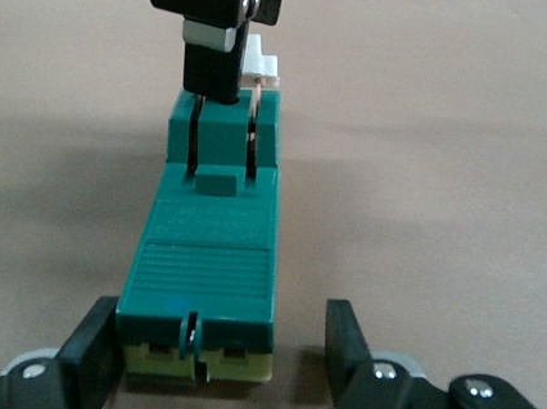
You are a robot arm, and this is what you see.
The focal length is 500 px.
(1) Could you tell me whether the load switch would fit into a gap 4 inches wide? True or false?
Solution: true
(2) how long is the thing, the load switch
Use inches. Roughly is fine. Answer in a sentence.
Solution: The true length of the load switch, not its pixel size, is 4 inches.
